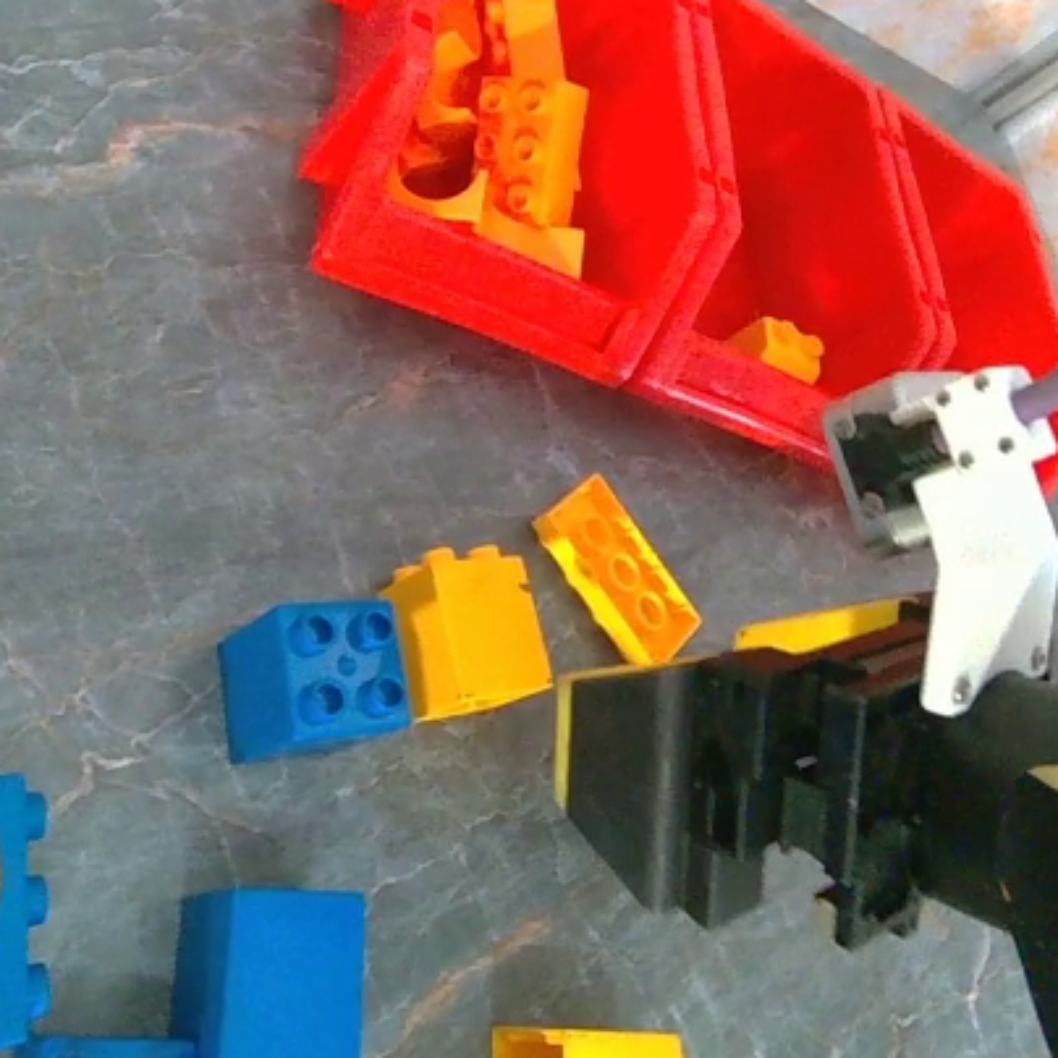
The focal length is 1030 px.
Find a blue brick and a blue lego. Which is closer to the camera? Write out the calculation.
Blue brick: pixel (312, 676), depth ≈ 24.1 cm
Blue lego: pixel (265, 999), depth ≈ 21.2 cm
Depths: 21.2 < 24.1
Closer to the camera: blue lego
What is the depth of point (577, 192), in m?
0.40
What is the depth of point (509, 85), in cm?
34.9
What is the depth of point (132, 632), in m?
0.26
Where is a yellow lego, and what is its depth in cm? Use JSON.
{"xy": [608, 561], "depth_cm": 34.7}
